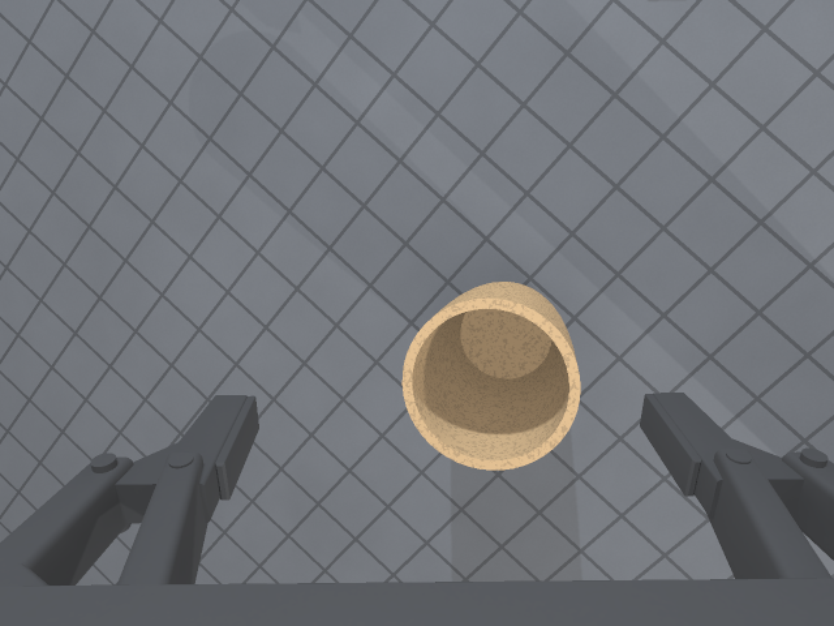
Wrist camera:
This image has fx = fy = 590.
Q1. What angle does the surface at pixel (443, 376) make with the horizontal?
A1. 87 degrees

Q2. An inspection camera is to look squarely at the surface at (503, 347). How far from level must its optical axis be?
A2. 90 degrees

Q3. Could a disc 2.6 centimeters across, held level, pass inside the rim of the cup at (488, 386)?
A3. yes

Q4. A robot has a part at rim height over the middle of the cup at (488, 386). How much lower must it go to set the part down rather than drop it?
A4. 7.9 centimeters

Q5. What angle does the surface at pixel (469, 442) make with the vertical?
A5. 0 degrees

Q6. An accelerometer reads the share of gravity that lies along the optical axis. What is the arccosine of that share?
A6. 15 degrees

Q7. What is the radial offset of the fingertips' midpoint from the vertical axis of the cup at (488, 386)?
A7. 0.7 centimeters

